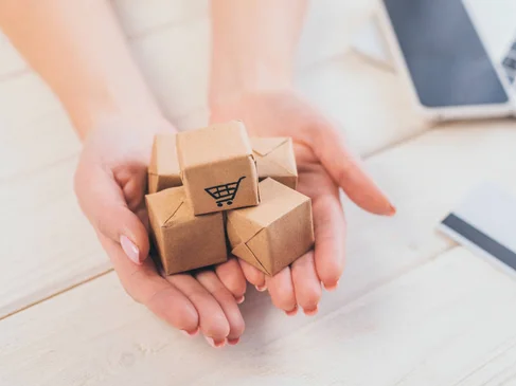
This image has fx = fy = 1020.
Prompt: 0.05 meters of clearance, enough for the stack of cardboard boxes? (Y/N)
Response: N.

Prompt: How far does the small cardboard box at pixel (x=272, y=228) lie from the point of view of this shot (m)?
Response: 0.484

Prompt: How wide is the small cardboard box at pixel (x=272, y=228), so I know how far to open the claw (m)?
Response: 0.037

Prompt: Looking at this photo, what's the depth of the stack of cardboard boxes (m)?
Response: 0.487

